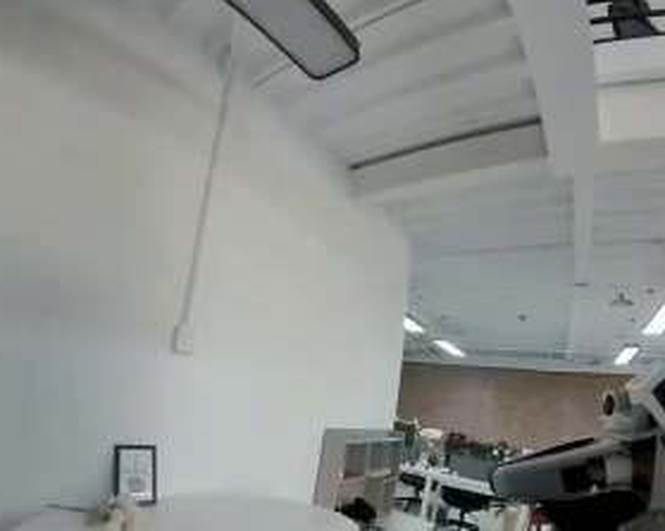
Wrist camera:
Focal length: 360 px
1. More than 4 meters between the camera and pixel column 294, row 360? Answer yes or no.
no
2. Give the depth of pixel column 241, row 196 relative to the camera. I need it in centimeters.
Looks like 152 centimeters.
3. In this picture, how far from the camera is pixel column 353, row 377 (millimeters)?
2141 millimeters from the camera.
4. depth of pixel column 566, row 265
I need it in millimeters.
Close to 3224 millimeters.
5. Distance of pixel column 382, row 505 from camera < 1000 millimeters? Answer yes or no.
no
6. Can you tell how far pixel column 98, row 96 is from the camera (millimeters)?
Maybe 1023 millimeters.
